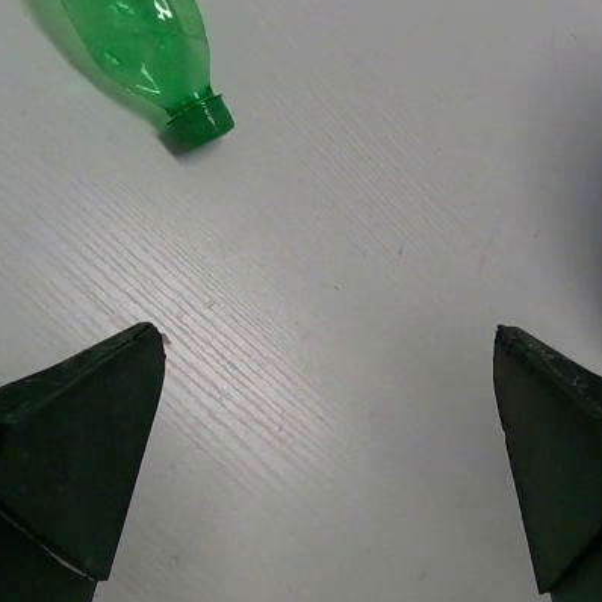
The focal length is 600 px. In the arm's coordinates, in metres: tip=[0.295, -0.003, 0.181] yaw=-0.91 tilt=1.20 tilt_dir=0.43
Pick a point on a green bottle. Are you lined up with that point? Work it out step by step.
Green bottle: pixel (124, 2)
Going straight down, the gripper lands at: (161, 379)
Offset right in the image: about -0.041 m
Offset up in the image: about 0.177 m
Image right, in the arm's axes = (cos(yaw), sin(yaw)) = (cos(-0.91), sin(-0.91)) = (0.614, -0.790)
Image up, in the arm's axes = (-sin(yaw), cos(yaw)) = (0.790, 0.614)
Move = offset right * image right + offset up * image up = -0.041 * (0.614, -0.790) + 0.177 * (0.790, 0.614) = (0.115, 0.141) m
Target = tip + move = (0.295, -0.003) + (0.115, 0.141) = (0.410, 0.138) m
Length of the move = sqrt(0.115^2 + 0.141^2) = 0.182 m
Lined up (within 0.02 m)? 0.182 >= 0.02, so no
